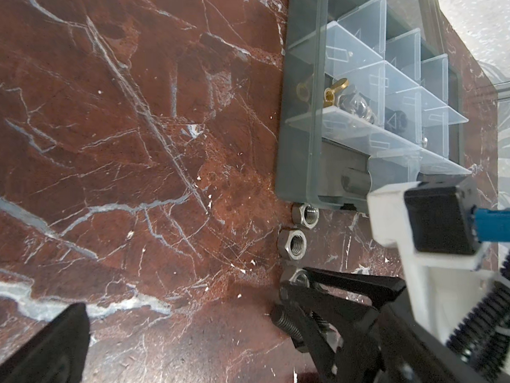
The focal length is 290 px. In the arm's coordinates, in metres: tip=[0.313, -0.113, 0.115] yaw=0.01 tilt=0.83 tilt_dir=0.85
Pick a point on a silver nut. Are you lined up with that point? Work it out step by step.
Silver nut: at (290, 238)
Spot straight below the gripper: (132, 263)
Offset right in the image ≈ 0.126 m
Offset up in the image ≈ 0.004 m
Image right, in the arm's axes = (cos(yaw), sin(yaw)) = (cos(0.01), sin(0.01)) = (1.000, 0.010)
Image up, in the arm's axes = (-sin(yaw), cos(yaw)) = (-0.010, 1.000)
Move = offset right * image right + offset up * image up = 0.126 * (1.000, 0.010) + 0.004 * (-0.010, 1.000) = (0.126, 0.005) m
Goal = tip + move = (0.313, -0.113) + (0.126, 0.005) = (0.439, -0.108) m
Distance to move = sqrt(0.126^2 + 0.005^2) = 0.126 m
Lined up (within 0.02 m)? 0.126 >= 0.02, so no
